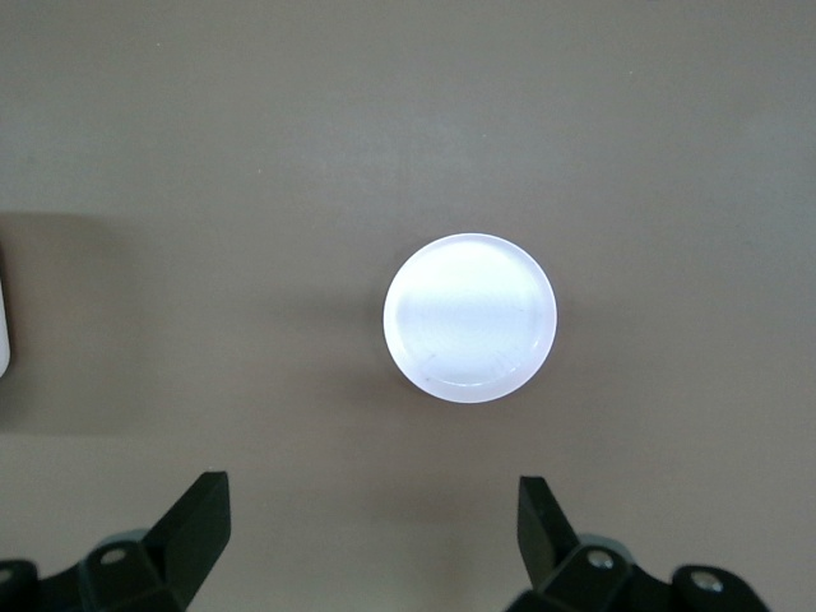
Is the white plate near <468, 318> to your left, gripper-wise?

no

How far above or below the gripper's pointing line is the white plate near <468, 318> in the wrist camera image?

Go 0.5 cm up.

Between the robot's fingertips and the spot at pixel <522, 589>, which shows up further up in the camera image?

The robot's fingertips are further up in the camera image.

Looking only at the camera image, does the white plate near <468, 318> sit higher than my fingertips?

Yes.

